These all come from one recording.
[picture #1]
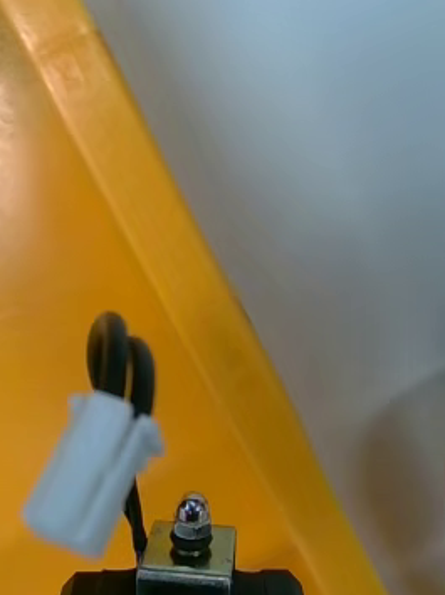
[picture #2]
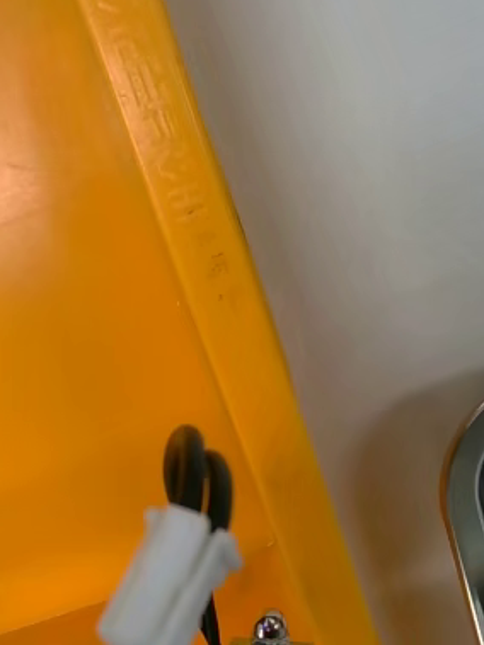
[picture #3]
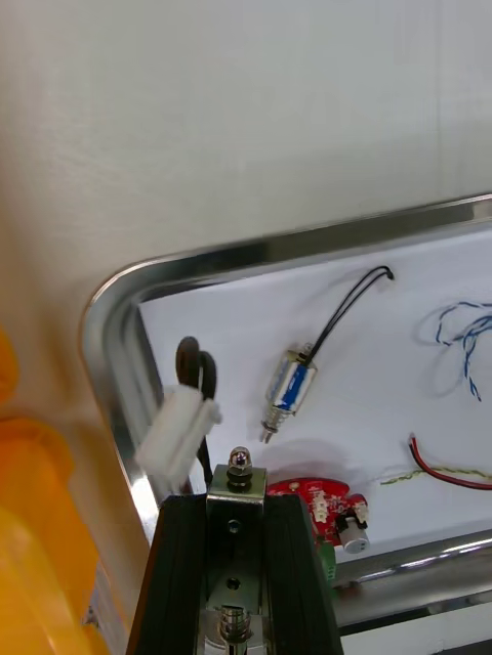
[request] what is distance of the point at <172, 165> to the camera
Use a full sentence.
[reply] The depth of the point at <172, 165> is 18.1 cm.
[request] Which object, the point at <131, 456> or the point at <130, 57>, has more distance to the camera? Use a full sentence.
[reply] In terms of distance to the camera, between the point at <131, 456> and the point at <130, 57> the larger belongs to the point at <131, 456>.
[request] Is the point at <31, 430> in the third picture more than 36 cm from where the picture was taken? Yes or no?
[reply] no
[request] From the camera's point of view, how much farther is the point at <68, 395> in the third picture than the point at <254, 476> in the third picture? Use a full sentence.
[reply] Seen from the camera, the point at <68, 395> in the third picture lies further off than the point at <254, 476> in the third picture by about 10.7 cm.
